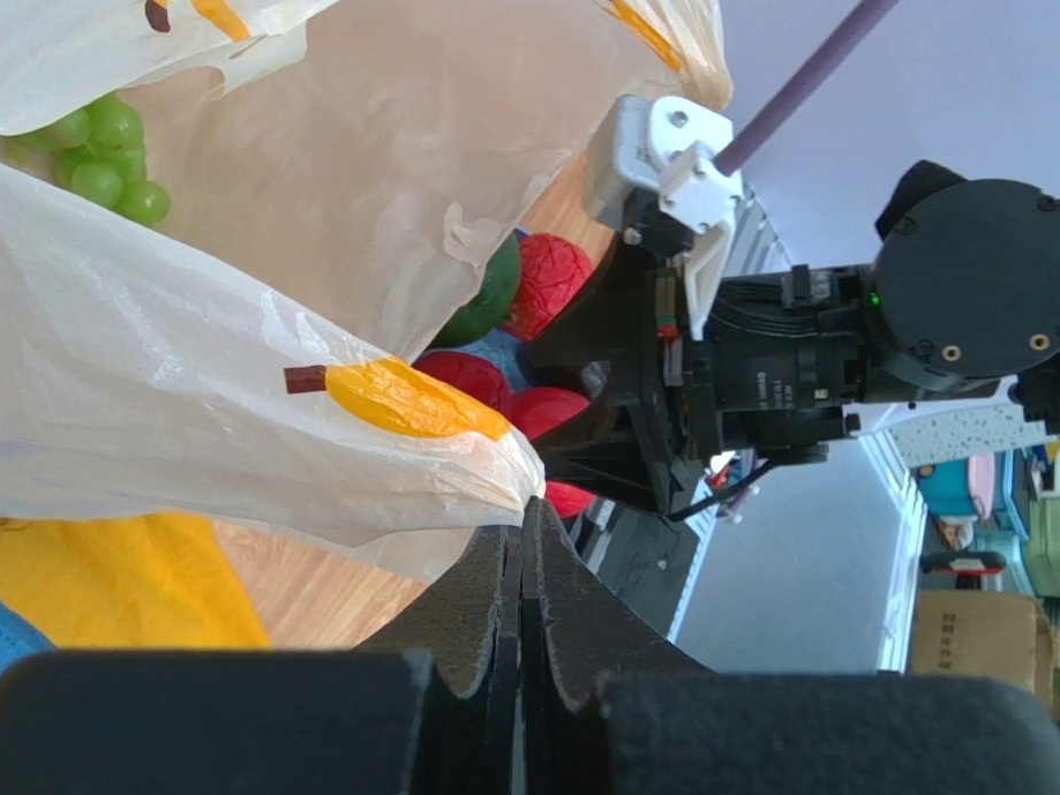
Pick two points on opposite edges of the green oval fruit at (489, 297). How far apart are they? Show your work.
Actual size ≈ 6.5 cm
Edges: (456, 346), (519, 256)
Size in the image = √((519 − 456)² + (346 − 256)²) = 110 px
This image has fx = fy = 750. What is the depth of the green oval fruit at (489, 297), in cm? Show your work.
Depth = focal length × actual size ÷ size in the image = 750 × 6.5 ÷ 110 = 44.3 cm
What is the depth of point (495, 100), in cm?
35.3
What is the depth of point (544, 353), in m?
0.389
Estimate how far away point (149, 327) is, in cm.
15.1
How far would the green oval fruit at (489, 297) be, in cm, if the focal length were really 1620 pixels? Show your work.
Depth = focal length × actual size ÷ size in the image = 1620 × 6.5 ÷ 110 = 95.7 cm
